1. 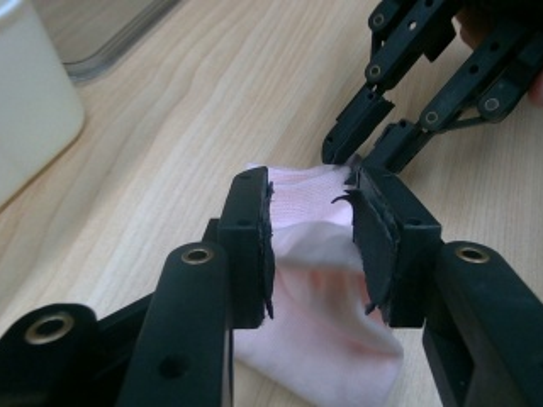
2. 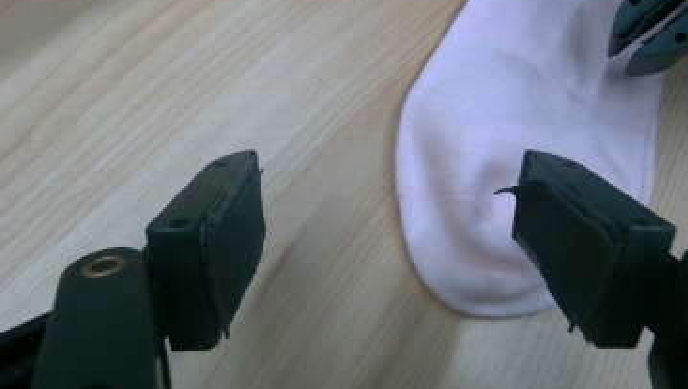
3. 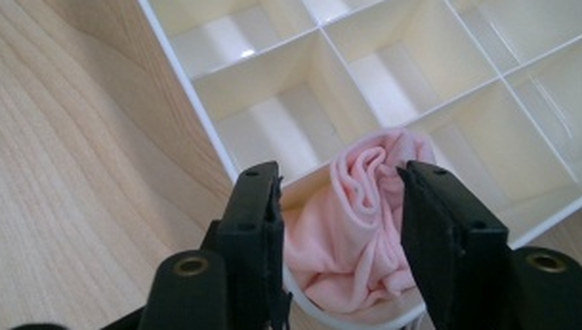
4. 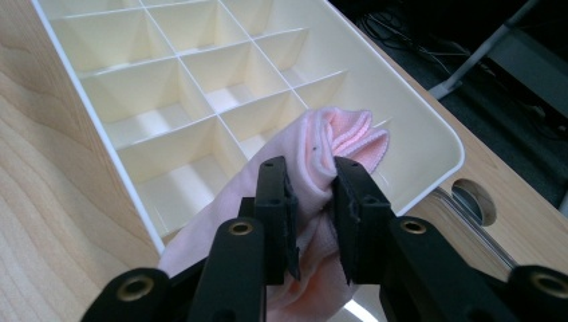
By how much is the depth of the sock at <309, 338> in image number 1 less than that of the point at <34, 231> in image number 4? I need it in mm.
28
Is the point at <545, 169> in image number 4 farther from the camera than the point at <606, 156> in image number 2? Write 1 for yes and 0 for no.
1
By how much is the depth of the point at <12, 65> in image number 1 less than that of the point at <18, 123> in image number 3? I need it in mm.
49
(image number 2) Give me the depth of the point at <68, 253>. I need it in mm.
114
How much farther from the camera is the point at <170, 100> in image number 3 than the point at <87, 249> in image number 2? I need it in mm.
107
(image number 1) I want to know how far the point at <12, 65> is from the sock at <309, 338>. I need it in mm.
171
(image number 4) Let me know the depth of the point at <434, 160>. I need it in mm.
217
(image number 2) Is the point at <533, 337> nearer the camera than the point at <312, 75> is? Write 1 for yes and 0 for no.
1
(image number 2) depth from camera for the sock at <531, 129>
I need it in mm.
127
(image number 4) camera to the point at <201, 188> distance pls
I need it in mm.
212
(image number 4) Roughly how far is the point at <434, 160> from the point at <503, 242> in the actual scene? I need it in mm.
124
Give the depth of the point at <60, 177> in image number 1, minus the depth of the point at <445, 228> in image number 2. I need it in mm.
81
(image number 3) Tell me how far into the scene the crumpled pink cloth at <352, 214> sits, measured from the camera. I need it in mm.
148
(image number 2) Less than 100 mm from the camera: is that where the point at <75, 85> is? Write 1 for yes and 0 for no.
0
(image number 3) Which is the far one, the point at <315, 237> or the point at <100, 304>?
point at <100, 304>
